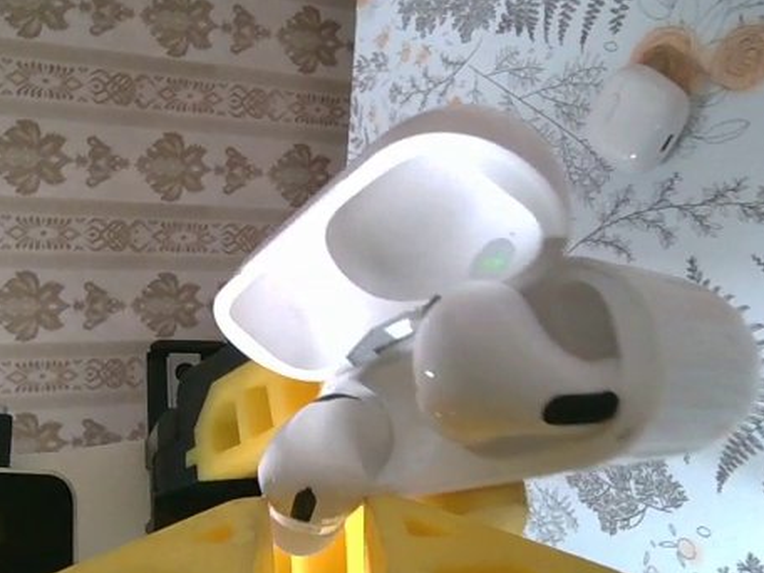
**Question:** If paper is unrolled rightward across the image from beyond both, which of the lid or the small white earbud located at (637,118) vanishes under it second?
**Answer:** The small white earbud.

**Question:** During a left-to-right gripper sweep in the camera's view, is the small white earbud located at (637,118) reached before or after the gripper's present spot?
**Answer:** After.

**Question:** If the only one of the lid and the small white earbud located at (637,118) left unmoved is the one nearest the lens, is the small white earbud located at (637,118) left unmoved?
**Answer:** No.

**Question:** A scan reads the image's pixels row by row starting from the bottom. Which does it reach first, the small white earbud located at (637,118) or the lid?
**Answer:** The lid.

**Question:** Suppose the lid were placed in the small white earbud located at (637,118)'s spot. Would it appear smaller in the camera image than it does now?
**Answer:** Yes.

